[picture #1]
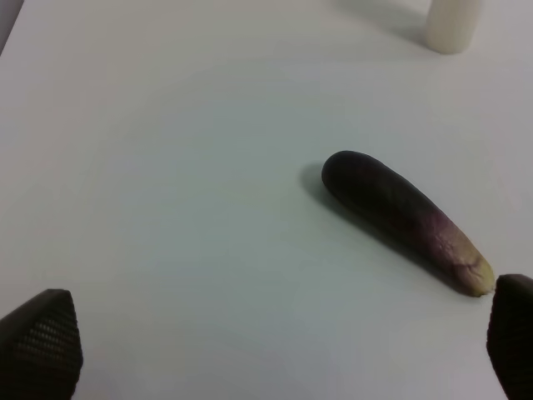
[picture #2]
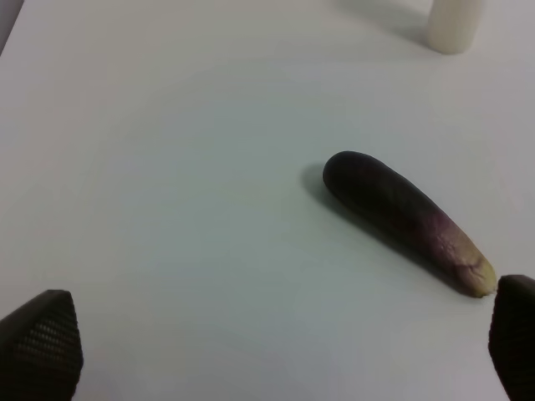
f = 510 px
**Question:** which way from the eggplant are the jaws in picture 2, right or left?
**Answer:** Left

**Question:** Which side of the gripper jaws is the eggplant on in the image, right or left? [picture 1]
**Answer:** Right

